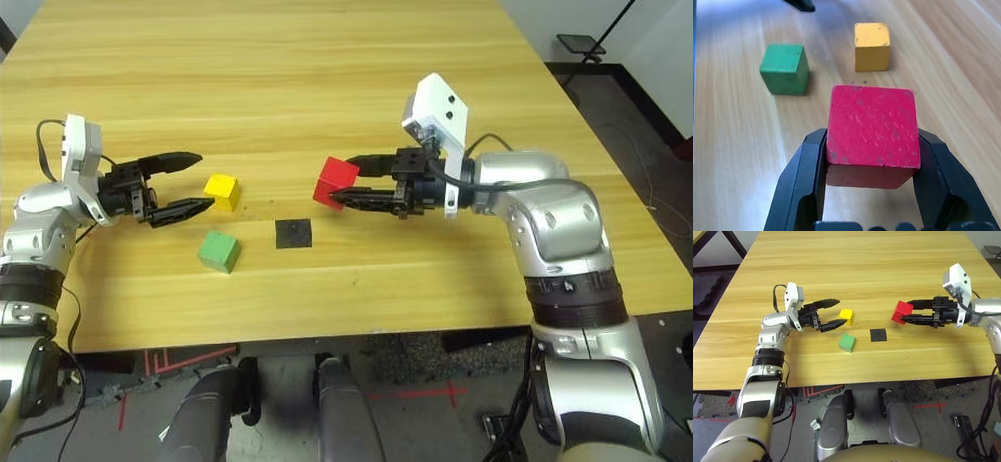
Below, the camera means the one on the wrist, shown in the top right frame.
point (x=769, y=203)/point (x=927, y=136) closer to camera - Point (x=927, y=136)
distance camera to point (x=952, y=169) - 9cm
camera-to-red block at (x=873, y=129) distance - 11cm
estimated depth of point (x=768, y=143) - 24cm
